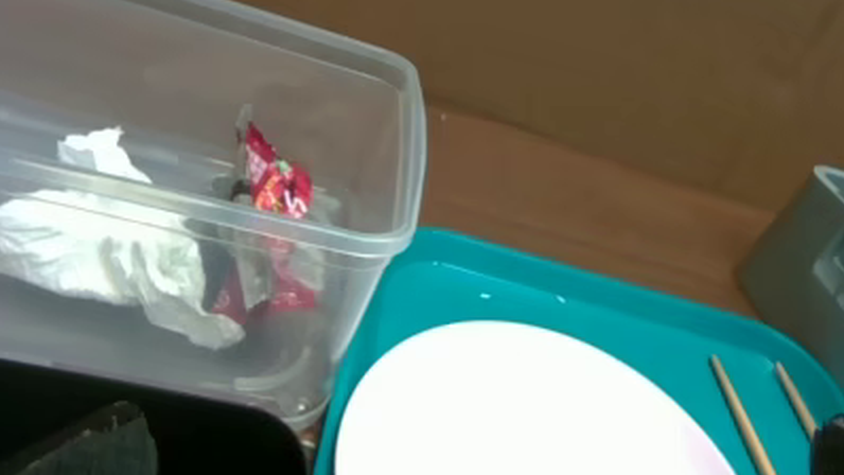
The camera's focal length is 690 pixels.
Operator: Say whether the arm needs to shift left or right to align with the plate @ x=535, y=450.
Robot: right
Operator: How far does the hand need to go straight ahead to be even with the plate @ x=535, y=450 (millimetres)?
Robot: 157 mm
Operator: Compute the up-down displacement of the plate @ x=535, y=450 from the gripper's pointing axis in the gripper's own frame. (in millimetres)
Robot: 165 mm down
